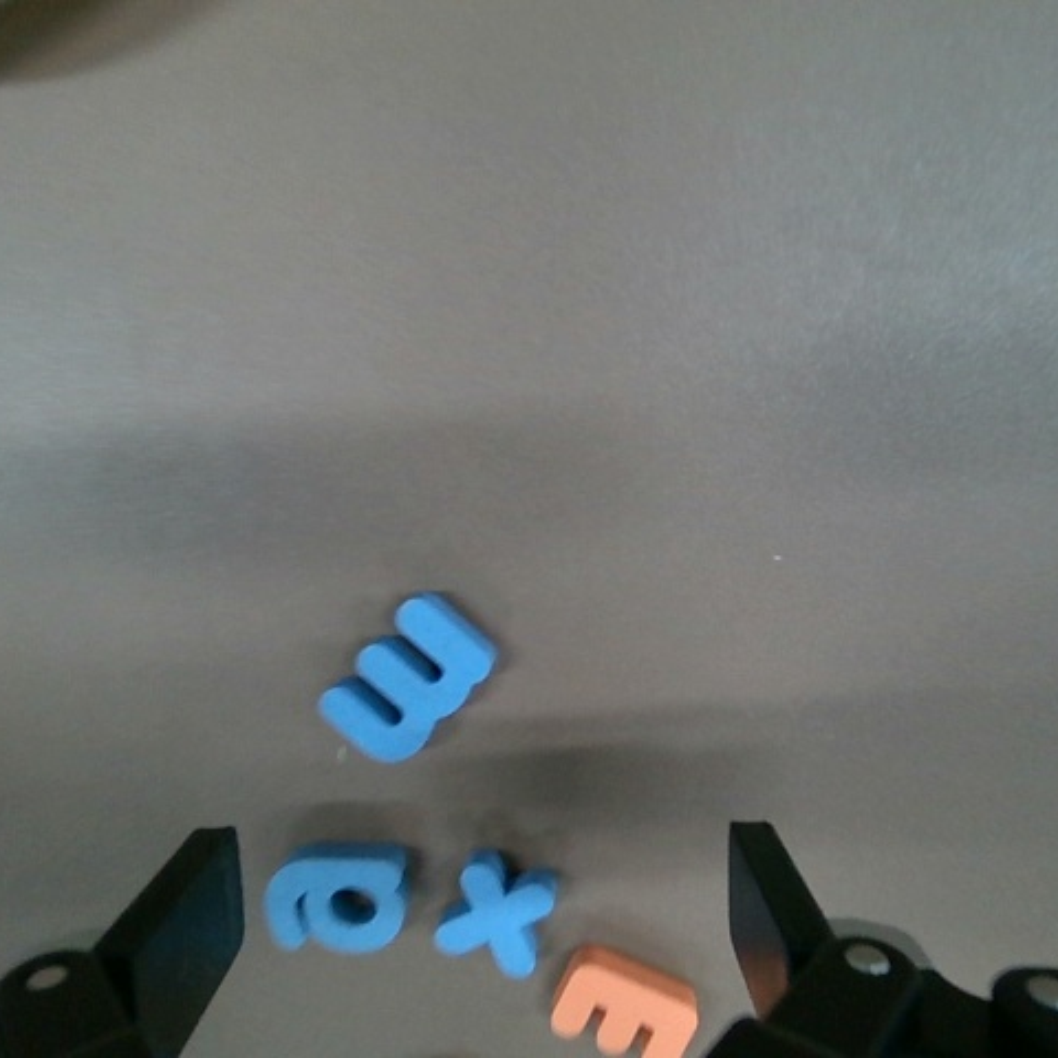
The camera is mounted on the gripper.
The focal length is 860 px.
I'd like to know the width of the blue holed letter at <338, 893>.
(A) 7.0 cm
(B) 3.4 cm
(C) 4.8 cm
(D) 2.3 cm
B
What depth would a depth sensor at the camera report for the blue holed letter at <338, 893>?
(A) 33.8 cm
(B) 20.1 cm
B
